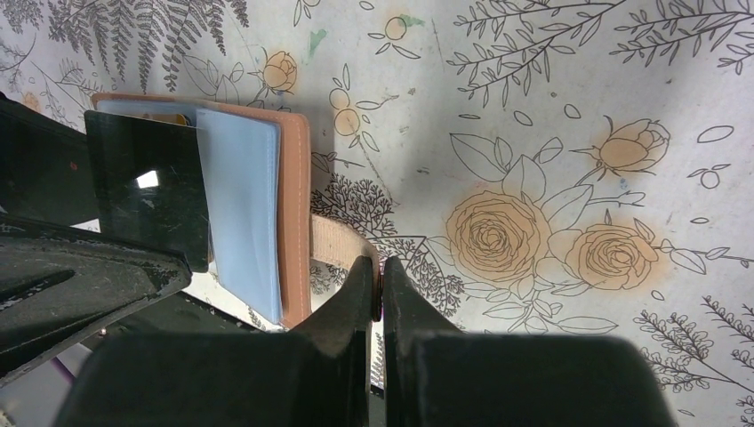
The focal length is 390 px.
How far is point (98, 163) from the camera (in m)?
0.18
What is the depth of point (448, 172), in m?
0.15
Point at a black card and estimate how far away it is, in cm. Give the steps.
Position in the image: (142, 150)
Edge pixels: (98, 198), (203, 183)
Size in pixels = √((203 − 98)² + (198 − 183)²) = 106 px
Actual size ≈ 5.1 cm
Depth = focal length × actual size ÷ size in pixels = 390 × 5.1 ÷ 106 = 18.8 cm
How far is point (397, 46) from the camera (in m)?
0.14
